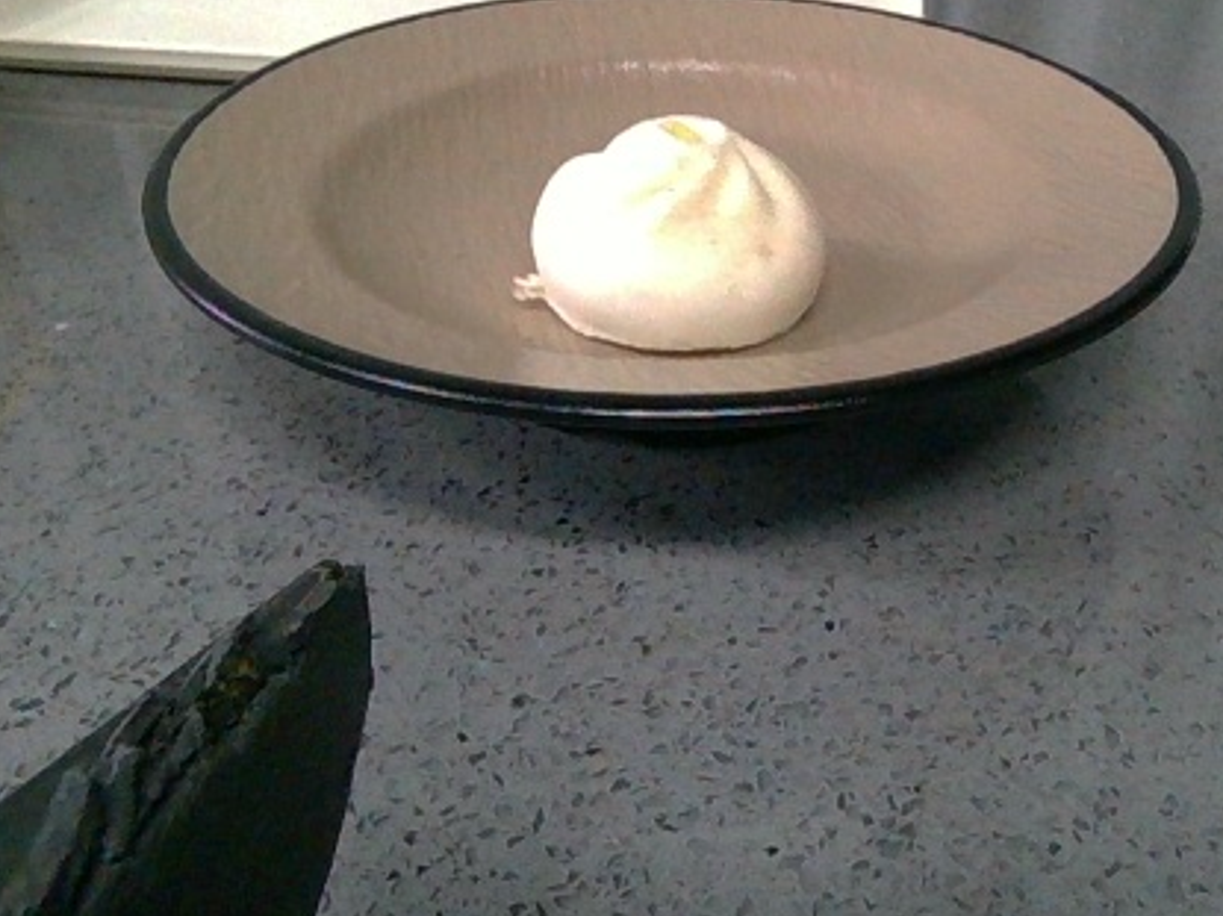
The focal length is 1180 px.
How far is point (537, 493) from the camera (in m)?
0.228
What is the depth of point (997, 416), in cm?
25.5
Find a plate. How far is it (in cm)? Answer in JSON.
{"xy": [343, 210], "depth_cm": 25.7}
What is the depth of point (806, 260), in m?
0.226
